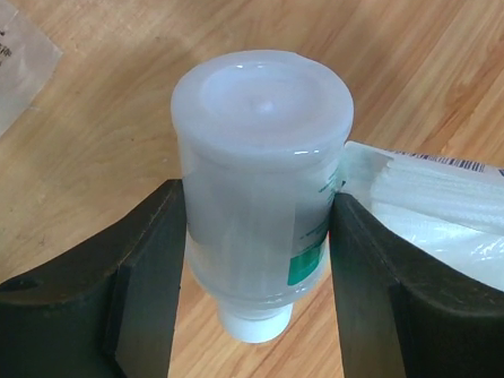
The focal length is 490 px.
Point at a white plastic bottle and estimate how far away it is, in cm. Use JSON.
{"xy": [261, 108], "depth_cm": 12.1}
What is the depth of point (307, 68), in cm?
13.2
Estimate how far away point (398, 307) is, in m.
0.062
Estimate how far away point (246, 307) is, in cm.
14.3
